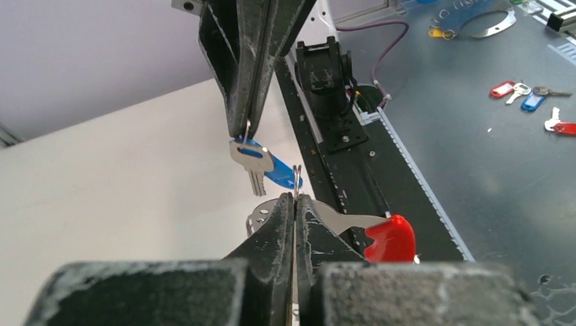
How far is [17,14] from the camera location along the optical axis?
2.250 ft

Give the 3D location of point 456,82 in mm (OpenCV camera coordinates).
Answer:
(307, -146, 599)

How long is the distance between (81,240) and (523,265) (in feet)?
2.190

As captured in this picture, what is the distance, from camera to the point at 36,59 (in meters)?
0.754

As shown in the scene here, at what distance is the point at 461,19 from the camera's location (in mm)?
709

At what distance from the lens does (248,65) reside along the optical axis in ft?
0.540

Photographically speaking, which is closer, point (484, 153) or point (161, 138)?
point (484, 153)

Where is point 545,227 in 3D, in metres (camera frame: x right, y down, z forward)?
(0.322, 0.081, 0.407)

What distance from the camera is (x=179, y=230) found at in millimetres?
552

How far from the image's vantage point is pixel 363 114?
0.605m

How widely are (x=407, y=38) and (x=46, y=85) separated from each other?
83.7 centimetres

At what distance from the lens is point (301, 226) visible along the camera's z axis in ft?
0.345

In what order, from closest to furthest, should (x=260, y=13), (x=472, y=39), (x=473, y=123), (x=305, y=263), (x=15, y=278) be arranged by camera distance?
1. (x=305, y=263)
2. (x=260, y=13)
3. (x=473, y=123)
4. (x=15, y=278)
5. (x=472, y=39)

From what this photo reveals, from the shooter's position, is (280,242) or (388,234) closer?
(280,242)

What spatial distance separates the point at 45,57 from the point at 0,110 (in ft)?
0.646

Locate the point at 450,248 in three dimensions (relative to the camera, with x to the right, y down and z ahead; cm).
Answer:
(20.6, 10.8, 42.0)

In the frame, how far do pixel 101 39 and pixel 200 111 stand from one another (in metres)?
0.277

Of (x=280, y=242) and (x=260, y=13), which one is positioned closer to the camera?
(x=280, y=242)

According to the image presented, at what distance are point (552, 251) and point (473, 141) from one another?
7.42 inches

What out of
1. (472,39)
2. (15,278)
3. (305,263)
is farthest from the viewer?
(472,39)

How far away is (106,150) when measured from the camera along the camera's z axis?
72.9 cm

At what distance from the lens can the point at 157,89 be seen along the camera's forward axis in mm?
870
